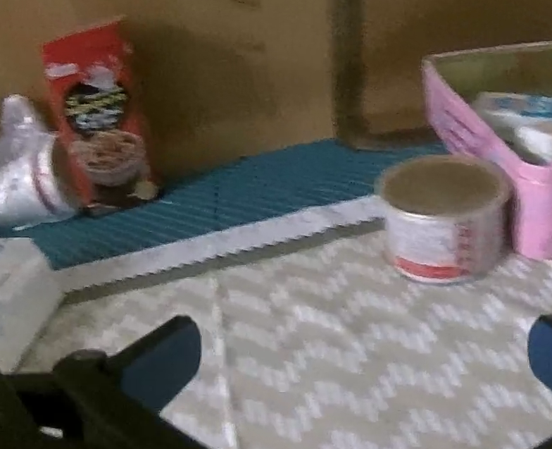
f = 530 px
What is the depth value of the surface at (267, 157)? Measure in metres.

0.577 m from the camera.

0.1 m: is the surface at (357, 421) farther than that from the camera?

Yes

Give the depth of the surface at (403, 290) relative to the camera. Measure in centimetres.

32.3 cm.

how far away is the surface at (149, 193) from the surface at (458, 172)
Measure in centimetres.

Best guess: 32.0 cm.

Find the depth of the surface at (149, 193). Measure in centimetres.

Roughly 52.9 cm.

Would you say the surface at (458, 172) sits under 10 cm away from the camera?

No

